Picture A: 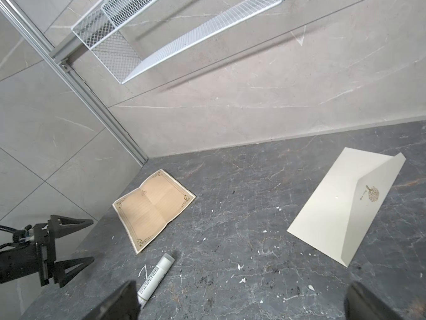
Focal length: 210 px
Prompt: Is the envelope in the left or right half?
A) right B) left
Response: A

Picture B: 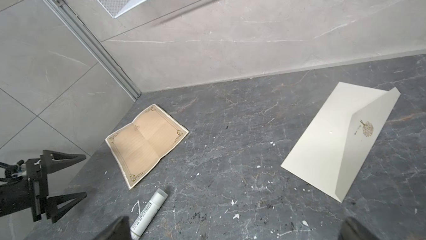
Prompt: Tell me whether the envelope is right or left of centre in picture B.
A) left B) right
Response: B

